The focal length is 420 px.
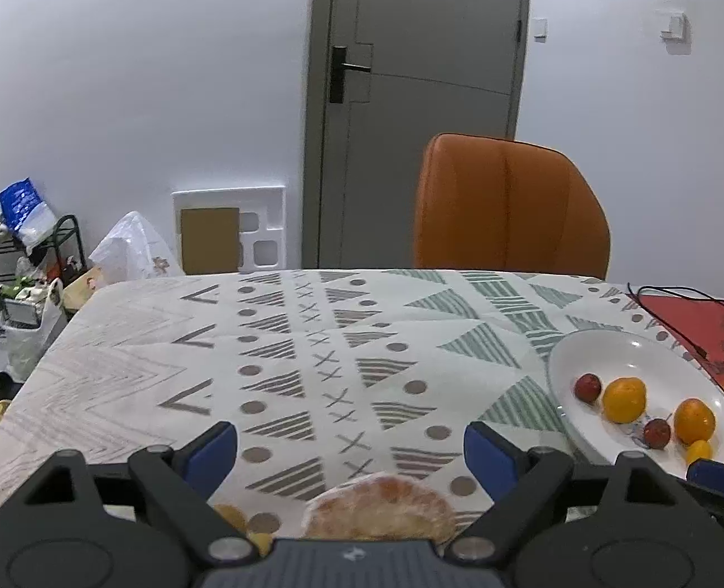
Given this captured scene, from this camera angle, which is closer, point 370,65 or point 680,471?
point 680,471

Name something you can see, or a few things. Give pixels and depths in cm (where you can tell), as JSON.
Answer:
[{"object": "orange chair", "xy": [511, 214], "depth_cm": 80.2}, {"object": "small yellow fruit", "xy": [235, 518]}, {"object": "red mat", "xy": [703, 325], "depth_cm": 48.6}, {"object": "grey door", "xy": [413, 69], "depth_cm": 147.3}, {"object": "patterned cloth", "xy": [223, 359], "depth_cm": 33.3}]

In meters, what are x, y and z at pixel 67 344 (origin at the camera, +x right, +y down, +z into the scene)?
(-0.289, 0.044, 0.331)

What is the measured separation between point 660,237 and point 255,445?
115.1 cm

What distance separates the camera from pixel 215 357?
335 mm

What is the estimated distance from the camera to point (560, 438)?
274mm

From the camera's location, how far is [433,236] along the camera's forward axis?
681mm

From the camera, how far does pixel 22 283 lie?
1247 mm

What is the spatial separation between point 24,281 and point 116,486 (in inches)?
68.85

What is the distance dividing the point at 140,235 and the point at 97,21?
94.1 centimetres

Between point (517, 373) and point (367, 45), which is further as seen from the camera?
point (367, 45)

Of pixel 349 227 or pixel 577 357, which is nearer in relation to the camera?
pixel 577 357

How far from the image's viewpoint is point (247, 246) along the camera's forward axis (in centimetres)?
166.3

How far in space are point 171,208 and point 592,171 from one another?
159.1cm

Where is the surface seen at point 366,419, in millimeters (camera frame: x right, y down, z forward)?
(3, 88, 281)

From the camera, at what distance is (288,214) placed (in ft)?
5.469

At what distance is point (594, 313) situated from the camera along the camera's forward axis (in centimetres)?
46.1

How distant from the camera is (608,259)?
2.602 ft
